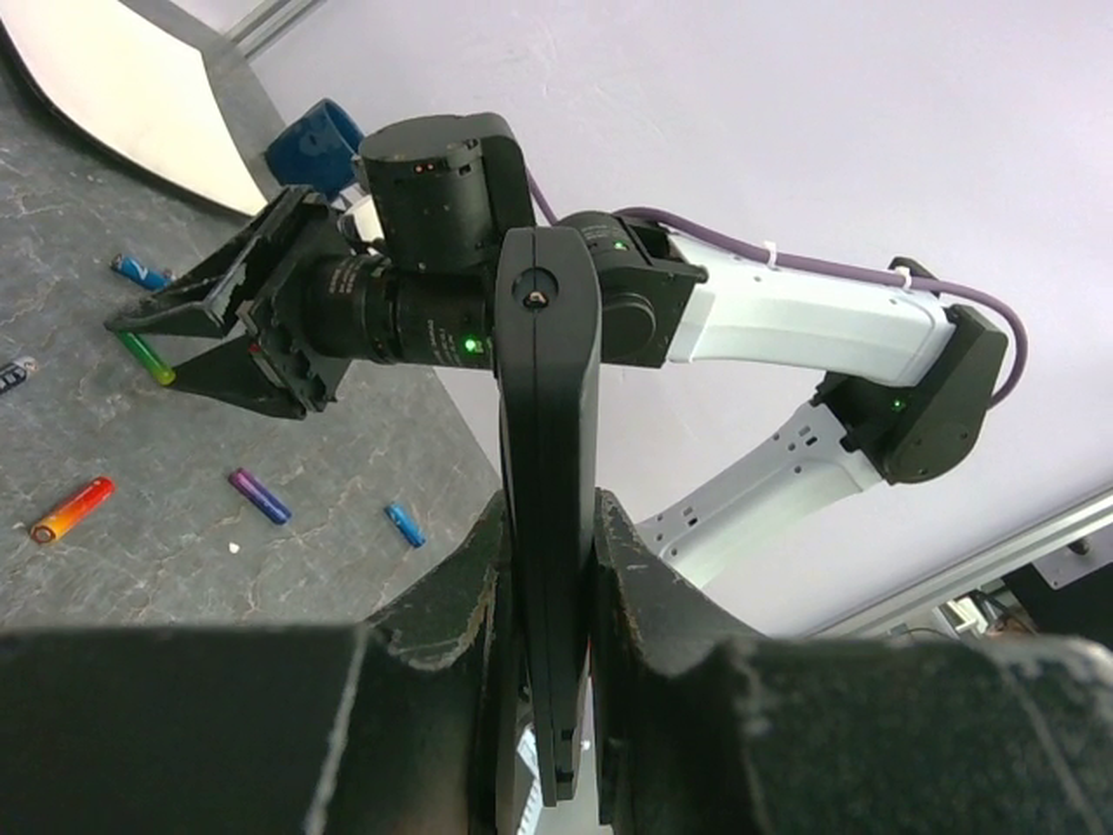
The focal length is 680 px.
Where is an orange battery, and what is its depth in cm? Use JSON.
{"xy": [66, 514], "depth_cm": 29.1}
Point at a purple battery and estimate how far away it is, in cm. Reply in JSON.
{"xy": [240, 479], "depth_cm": 40.7}
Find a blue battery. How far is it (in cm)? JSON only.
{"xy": [395, 514], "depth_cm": 55.3}
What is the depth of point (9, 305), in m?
0.33
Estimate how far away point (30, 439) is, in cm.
30.6
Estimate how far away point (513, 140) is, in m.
0.29
